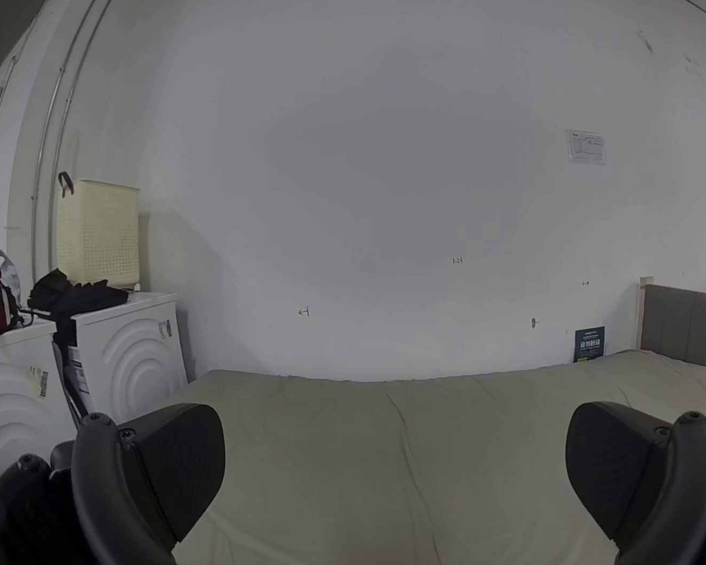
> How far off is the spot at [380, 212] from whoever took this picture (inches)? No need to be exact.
It's about 47 inches away.
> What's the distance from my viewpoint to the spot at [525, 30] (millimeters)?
I'd say 973 millimeters.
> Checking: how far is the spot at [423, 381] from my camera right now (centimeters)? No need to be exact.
It's roughly 111 centimeters from the lens.
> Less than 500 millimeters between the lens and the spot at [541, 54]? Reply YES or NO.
NO
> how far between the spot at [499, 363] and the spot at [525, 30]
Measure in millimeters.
Straight line: 1631 millimeters.
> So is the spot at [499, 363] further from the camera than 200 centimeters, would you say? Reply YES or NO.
NO
